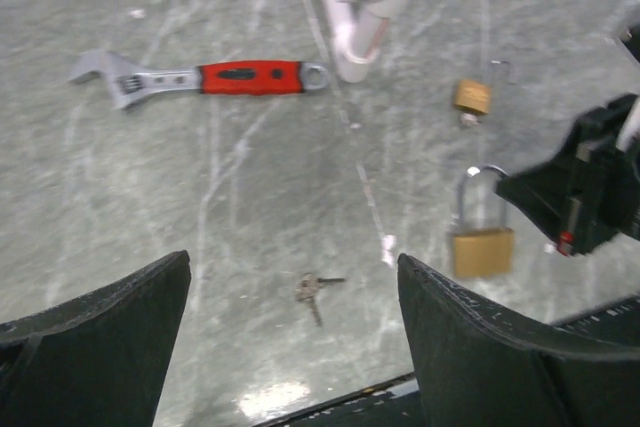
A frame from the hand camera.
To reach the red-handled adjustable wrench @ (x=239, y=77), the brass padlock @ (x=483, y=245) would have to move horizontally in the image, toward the left.
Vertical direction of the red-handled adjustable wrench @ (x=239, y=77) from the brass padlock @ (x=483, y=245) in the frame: up
